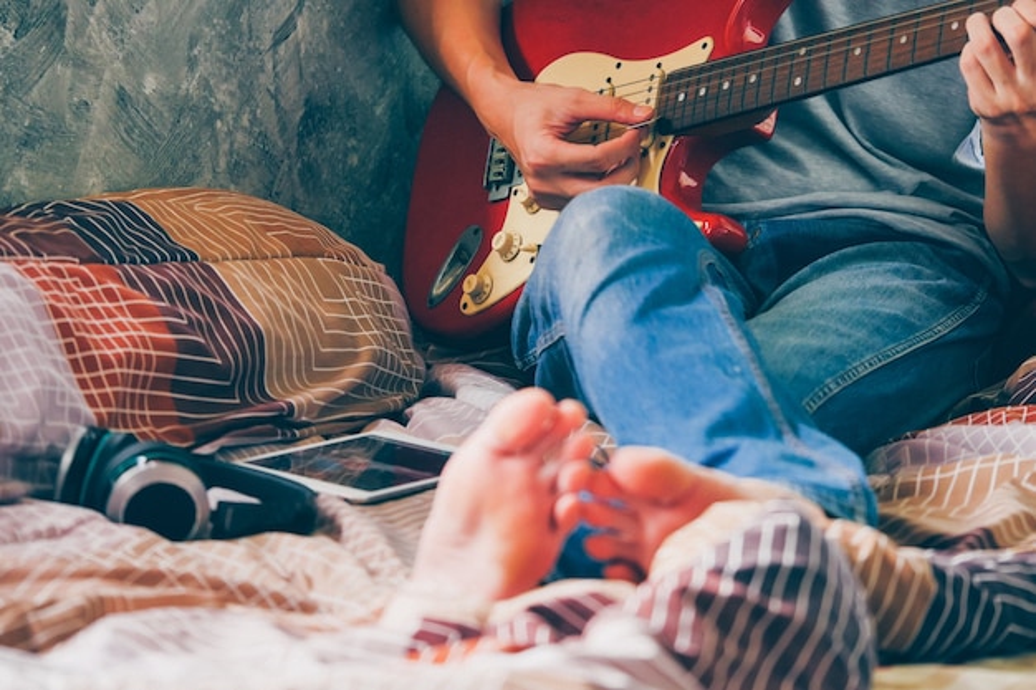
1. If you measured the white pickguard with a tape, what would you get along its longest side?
~0.39 metres
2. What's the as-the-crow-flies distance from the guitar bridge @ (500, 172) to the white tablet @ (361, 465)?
~0.62 metres
